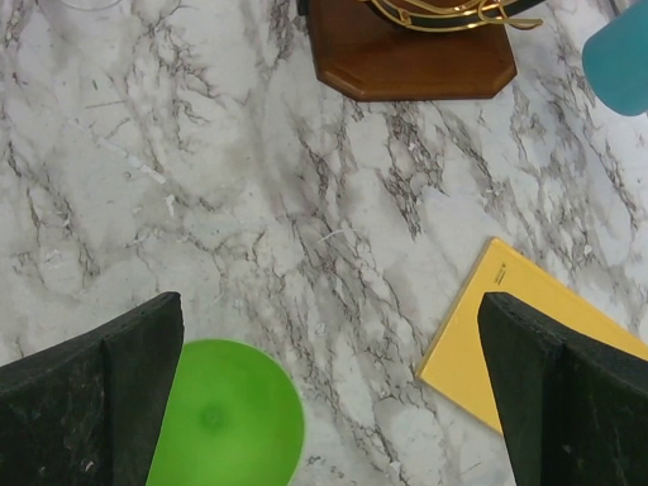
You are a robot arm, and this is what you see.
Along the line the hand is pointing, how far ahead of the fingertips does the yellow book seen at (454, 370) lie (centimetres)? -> The yellow book seen at (454, 370) is 9.7 centimetres ahead.
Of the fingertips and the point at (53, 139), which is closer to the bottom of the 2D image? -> The fingertips are nearer the bottom of the 2D image than the point at (53, 139).
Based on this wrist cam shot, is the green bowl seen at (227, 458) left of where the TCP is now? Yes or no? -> Yes.
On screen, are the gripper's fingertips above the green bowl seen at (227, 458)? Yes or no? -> Yes.
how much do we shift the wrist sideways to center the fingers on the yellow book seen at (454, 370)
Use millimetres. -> Roughly 92 millimetres to the right for the yellow book seen at (454, 370).
